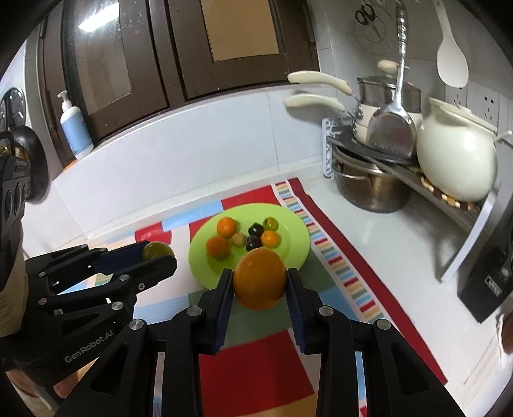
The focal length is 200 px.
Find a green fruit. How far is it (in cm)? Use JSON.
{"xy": [155, 249], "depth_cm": 14.1}
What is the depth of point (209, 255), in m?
0.350
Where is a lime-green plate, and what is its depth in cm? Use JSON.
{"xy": [292, 249], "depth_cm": 32.6}
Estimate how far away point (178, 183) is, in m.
0.430
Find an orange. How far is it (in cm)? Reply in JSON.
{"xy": [259, 275], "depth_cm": 10.5}
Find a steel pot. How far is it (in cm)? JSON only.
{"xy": [371, 189], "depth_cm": 34.7}
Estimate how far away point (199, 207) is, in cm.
46.0
